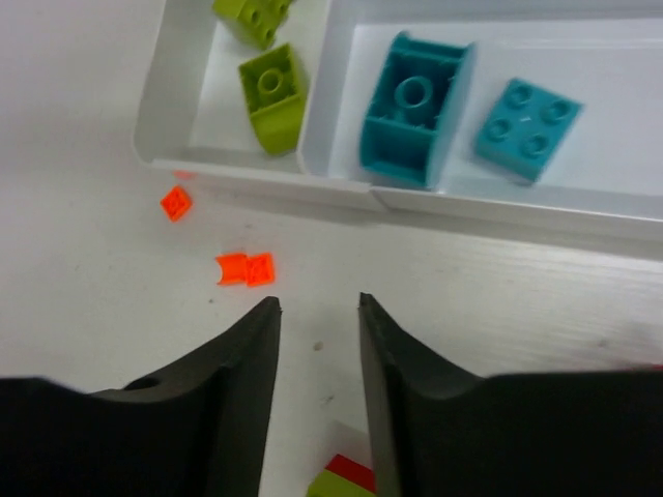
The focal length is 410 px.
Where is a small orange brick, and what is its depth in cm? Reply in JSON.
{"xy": [176, 202], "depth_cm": 24.9}
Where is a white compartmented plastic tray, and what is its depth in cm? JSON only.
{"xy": [593, 51], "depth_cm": 18.2}
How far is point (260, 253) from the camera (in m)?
0.23
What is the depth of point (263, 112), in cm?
20.9
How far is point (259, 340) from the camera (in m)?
0.11
